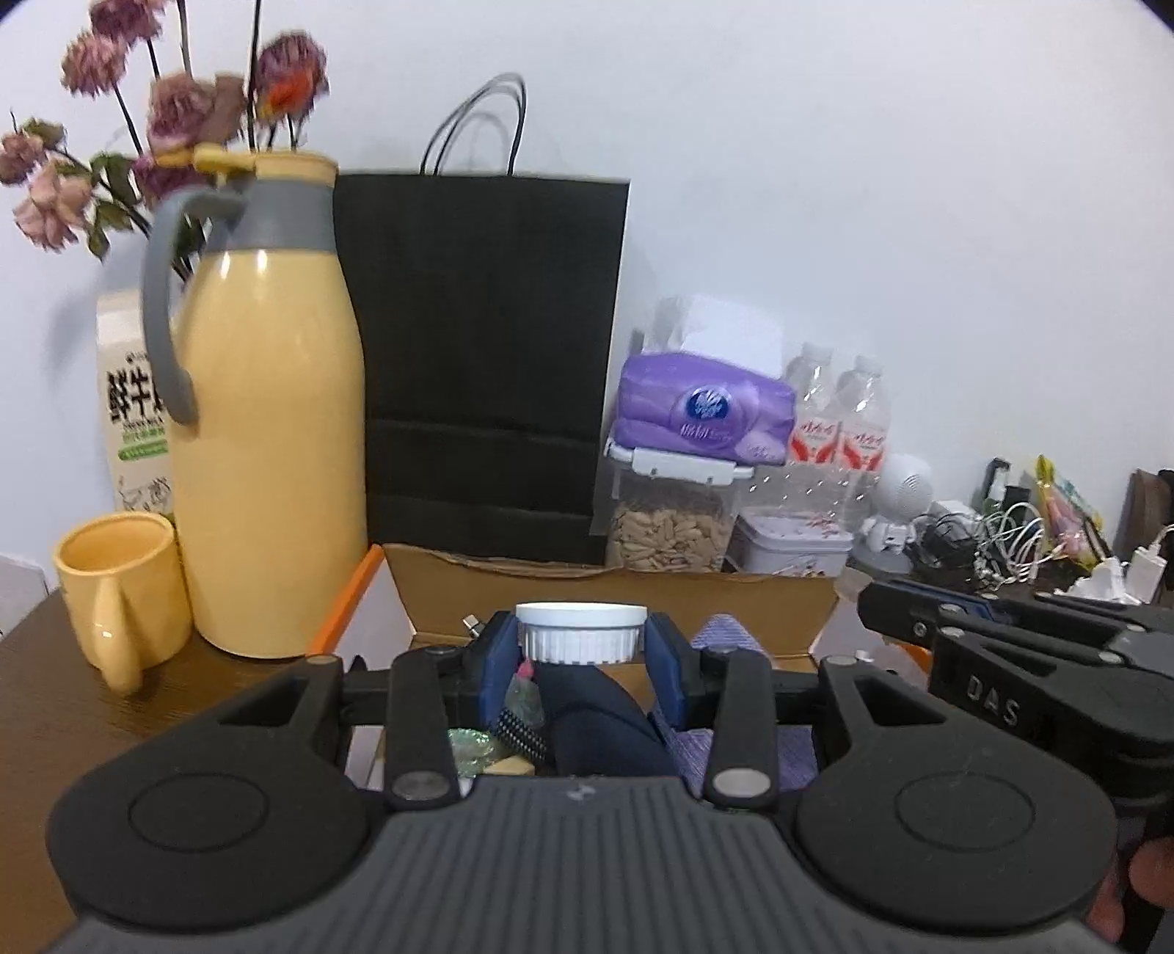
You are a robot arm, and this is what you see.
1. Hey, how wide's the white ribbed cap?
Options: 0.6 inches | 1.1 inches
0.6 inches
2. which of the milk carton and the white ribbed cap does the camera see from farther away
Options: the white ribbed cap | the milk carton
the milk carton
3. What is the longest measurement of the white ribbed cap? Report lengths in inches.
1.2 inches
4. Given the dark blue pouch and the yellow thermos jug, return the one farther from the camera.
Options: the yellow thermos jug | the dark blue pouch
the yellow thermos jug
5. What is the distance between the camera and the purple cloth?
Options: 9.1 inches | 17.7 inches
9.1 inches
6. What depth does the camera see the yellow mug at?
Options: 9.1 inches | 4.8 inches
9.1 inches
